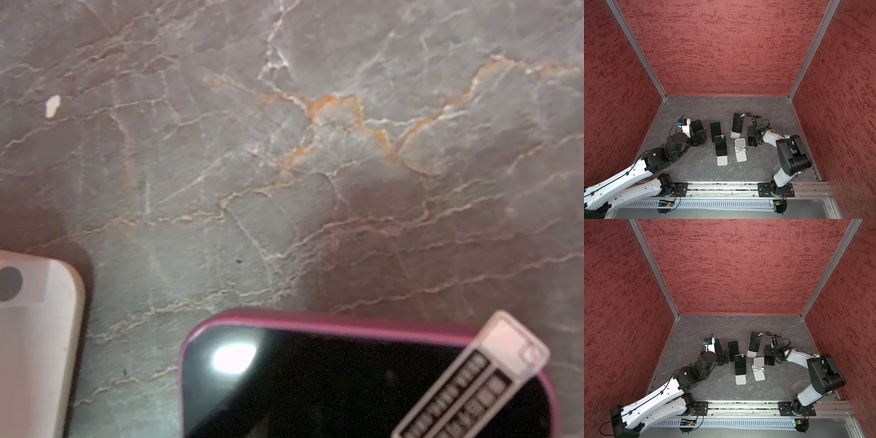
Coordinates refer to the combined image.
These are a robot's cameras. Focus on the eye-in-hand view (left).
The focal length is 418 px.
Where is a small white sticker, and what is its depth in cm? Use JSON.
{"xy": [468, 394], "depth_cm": 7.1}
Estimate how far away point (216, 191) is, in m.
0.127
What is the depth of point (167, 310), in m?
0.126
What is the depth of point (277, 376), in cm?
7.7
